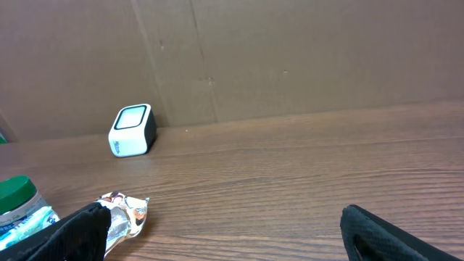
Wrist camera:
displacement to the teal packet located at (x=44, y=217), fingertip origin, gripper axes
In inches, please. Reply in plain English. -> 10.5 inches to the left, 7.1 inches down and 7.0 inches forward from the fingertips.
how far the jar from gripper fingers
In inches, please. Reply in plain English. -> About 16.0 inches.
